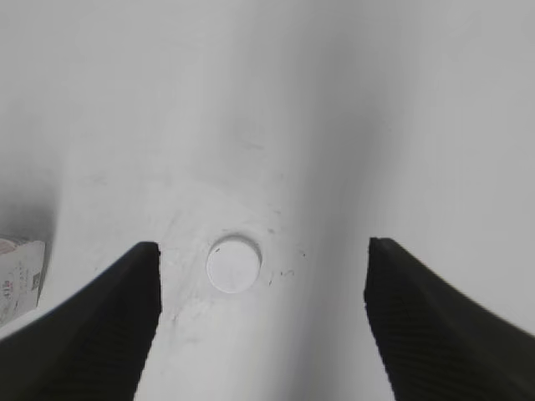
Closer to the TCP: the bottle or the cap?
cap
